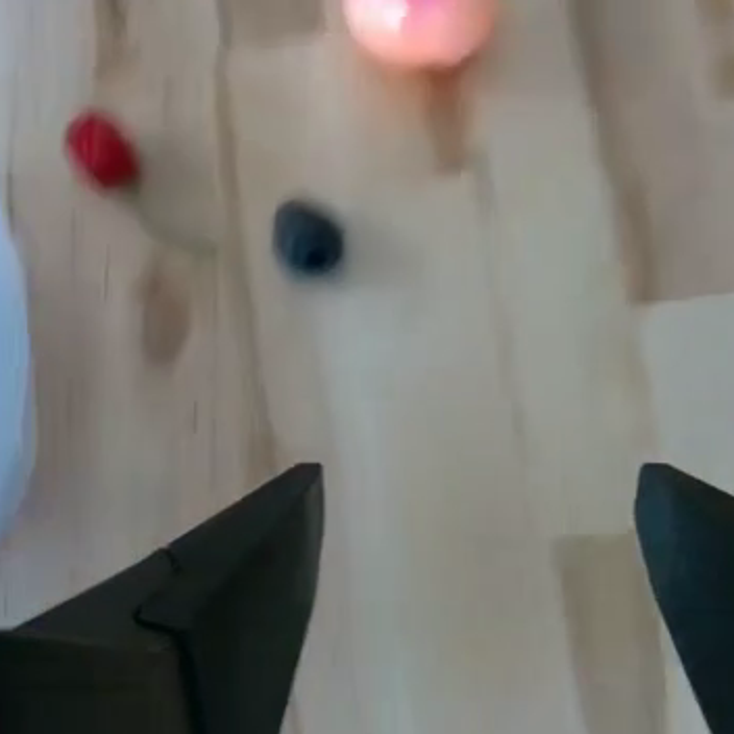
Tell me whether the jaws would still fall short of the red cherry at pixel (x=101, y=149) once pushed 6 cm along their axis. yes
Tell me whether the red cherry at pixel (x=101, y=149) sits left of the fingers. yes
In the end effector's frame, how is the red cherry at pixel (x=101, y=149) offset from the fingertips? 12.0 cm to the left; 5.2 cm up; 13.8 cm forward
